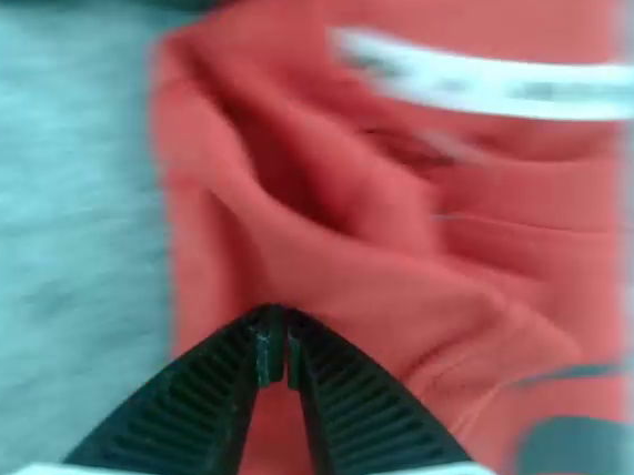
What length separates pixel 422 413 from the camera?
0.093 meters

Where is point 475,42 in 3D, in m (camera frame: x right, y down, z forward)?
(0.031, -0.038, 0.098)

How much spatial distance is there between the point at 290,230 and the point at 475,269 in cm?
4.5

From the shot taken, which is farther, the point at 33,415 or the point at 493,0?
the point at 33,415

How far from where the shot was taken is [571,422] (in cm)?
13.0

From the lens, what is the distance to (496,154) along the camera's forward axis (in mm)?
107

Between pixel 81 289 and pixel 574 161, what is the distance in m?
0.117

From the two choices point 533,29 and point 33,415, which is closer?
point 533,29

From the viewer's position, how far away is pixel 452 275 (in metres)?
0.116

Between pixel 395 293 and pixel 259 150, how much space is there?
46 mm

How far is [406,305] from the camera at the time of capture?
120mm

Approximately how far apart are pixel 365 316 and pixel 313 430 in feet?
0.114

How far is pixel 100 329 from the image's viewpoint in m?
0.125

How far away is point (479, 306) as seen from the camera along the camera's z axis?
117 millimetres

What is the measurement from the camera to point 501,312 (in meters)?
0.117

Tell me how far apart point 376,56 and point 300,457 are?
0.102 m

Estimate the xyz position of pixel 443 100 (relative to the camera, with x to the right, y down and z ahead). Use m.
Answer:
(0.026, -0.028, 0.102)

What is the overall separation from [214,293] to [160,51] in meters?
0.056

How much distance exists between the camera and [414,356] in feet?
0.411

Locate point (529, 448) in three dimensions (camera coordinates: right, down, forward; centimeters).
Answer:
(5.6, 5.6, 13.2)
